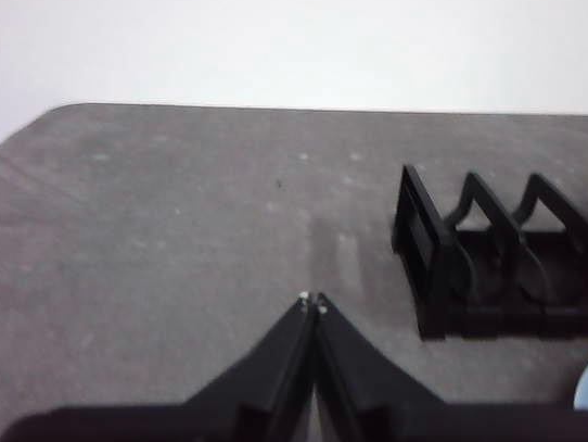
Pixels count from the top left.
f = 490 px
Q1. How far is pixel (472, 136) from me, looking through this camera?
A1. 27.0 inches

Q2. Nearer to camera: pixel (37, 384), or pixel (60, 105)?
A2. pixel (37, 384)

Q3. Depth of pixel (310, 111) from the viewer?
A3. 30.2 inches

